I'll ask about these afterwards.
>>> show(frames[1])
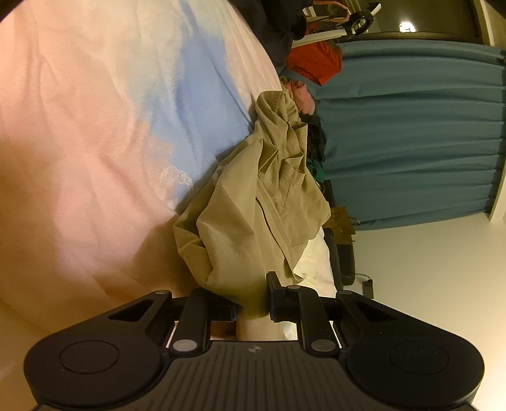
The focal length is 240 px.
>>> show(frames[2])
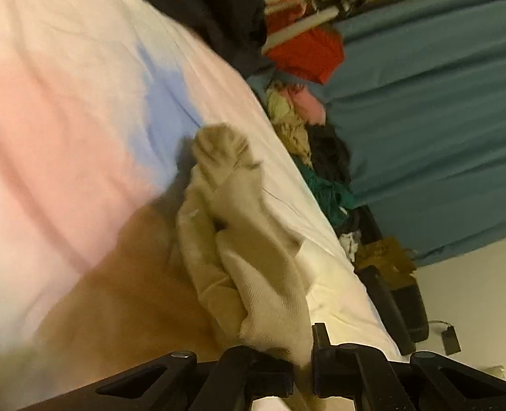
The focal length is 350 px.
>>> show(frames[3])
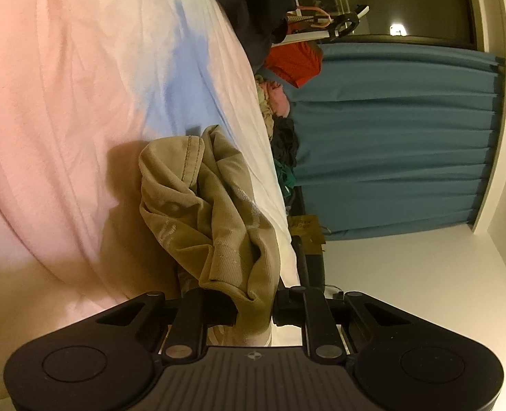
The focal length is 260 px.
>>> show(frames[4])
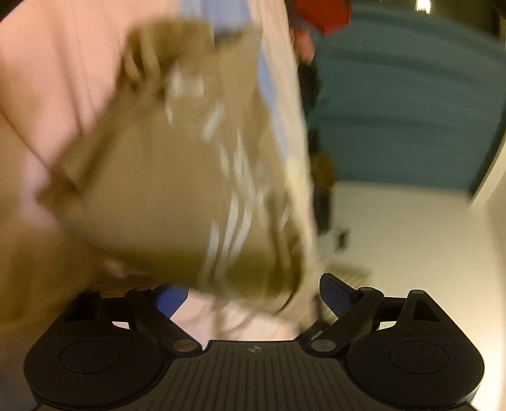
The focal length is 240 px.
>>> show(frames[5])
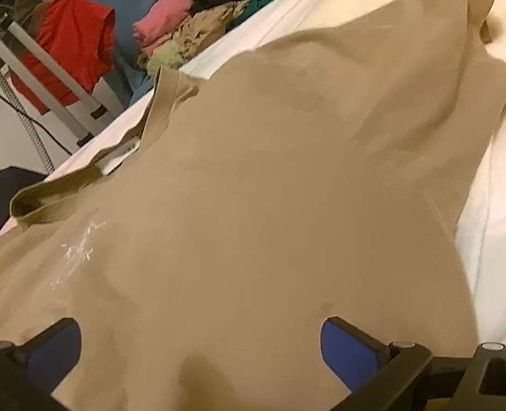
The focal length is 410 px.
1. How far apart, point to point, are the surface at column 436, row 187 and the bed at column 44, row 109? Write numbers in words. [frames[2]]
Two hundred three centimetres
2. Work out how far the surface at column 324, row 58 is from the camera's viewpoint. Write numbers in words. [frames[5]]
Twenty-seven centimetres
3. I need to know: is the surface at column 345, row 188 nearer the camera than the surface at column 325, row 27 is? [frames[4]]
No
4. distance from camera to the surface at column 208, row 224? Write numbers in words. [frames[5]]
Twenty-four centimetres
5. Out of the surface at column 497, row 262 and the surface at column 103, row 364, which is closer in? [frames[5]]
The surface at column 497, row 262
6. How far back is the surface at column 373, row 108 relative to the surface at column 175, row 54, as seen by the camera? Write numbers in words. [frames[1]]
One hundred sixteen centimetres
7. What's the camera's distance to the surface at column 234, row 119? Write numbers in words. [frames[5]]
Twenty-eight centimetres
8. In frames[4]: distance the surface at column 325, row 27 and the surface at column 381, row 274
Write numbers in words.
One hundred seventy-three centimetres
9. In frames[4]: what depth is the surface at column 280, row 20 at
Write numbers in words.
Thirty-three centimetres
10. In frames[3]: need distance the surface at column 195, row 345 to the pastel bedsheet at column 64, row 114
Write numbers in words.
Thirteen centimetres
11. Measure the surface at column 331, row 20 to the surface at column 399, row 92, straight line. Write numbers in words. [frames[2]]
Fifty-nine centimetres
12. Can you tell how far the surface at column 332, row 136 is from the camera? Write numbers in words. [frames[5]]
Twenty-three centimetres
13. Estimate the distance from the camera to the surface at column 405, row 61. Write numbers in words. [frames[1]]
One hundred centimetres
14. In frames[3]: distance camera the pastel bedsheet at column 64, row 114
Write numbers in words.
Ten centimetres
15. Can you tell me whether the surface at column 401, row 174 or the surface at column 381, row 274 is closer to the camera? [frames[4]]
The surface at column 381, row 274
